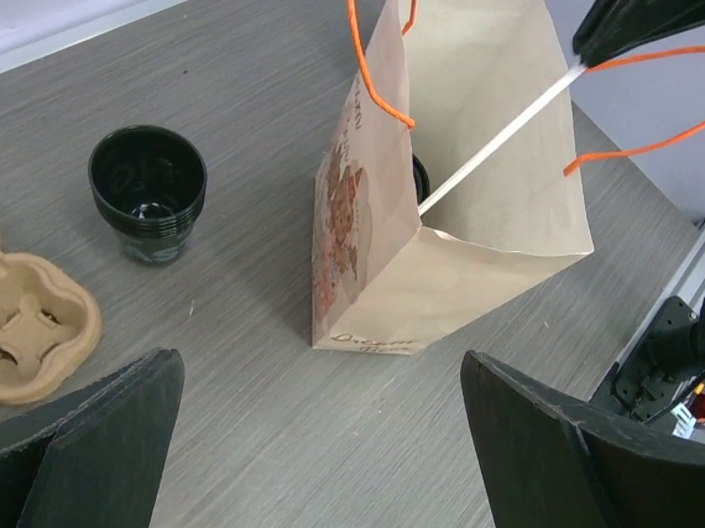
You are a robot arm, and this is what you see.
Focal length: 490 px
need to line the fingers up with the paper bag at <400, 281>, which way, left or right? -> Right.
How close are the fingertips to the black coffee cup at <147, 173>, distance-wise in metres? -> 0.353 metres.
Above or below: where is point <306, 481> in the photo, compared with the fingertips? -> Below.
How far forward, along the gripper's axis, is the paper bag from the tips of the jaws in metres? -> 0.137 metres.
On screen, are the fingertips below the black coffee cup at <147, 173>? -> Yes.
